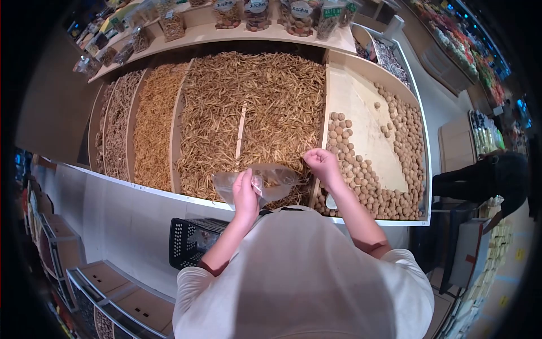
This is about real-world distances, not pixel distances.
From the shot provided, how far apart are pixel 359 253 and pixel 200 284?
324 millimetres

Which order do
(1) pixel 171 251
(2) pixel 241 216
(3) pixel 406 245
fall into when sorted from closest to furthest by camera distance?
(2) pixel 241 216
(1) pixel 171 251
(3) pixel 406 245

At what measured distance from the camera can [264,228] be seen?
1.310 ft

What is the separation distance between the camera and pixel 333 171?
45.2cm

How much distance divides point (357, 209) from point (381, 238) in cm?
11.2

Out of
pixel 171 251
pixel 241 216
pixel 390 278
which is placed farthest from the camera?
pixel 171 251

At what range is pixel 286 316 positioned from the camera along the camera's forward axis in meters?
0.174

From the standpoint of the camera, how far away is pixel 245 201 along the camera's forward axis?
40.1 centimetres

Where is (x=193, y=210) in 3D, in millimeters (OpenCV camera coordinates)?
(-759, 299, 1408)

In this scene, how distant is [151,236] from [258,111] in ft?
5.959

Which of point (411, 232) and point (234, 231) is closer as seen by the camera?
point (234, 231)

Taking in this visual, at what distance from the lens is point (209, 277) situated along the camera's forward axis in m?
0.331

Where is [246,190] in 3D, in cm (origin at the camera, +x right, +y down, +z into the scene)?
(-7.3, 3.0, 40.1)

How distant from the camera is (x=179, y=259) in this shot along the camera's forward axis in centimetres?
102.3

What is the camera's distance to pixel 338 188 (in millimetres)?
447

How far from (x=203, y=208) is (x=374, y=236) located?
4.305 ft

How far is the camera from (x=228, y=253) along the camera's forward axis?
396 mm

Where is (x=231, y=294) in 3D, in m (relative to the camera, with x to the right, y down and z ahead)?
(-0.072, 0.182, 0.216)

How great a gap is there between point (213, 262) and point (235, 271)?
165 mm

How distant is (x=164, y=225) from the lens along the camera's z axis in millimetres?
1533

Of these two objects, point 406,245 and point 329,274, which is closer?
point 329,274

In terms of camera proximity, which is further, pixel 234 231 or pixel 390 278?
pixel 234 231

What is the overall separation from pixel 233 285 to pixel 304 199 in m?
0.499
